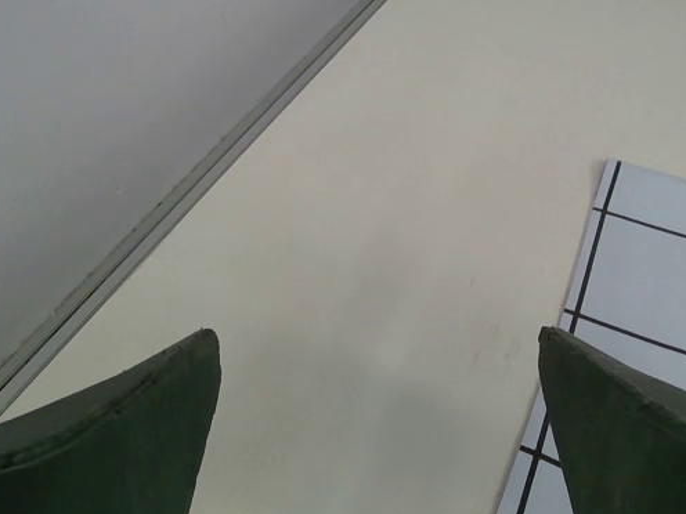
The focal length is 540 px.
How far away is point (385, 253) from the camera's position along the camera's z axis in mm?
316

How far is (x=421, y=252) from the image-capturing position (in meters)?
0.315

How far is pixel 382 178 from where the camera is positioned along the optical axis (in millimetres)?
357

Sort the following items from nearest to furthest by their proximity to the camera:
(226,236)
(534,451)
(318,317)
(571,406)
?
(571,406) → (534,451) → (318,317) → (226,236)

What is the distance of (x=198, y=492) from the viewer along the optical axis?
0.239 metres

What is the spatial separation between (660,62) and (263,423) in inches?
16.24

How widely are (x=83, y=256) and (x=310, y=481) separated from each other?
230 millimetres

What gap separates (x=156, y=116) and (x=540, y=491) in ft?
1.112

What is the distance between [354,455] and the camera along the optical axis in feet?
0.799

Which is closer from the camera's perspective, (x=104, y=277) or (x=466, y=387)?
(x=466, y=387)

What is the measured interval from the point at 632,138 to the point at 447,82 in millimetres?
144

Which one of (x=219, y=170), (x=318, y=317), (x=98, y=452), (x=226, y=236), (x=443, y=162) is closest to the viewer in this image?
(x=98, y=452)

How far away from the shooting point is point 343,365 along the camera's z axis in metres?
0.273

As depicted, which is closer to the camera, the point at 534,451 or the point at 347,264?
the point at 534,451

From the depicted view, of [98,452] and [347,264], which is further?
[347,264]

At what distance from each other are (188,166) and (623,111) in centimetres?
33.3

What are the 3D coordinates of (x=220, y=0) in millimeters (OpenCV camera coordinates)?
(-90, -189, 411)

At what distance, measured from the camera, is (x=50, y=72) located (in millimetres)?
316

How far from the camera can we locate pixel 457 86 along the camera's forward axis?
0.415 m

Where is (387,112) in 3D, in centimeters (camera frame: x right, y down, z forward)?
(3.4, -10.7, 40.1)

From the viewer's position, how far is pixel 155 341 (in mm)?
291

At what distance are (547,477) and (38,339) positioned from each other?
12.07 inches

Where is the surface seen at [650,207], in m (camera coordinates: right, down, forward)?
(0.193, -0.031, 0.323)
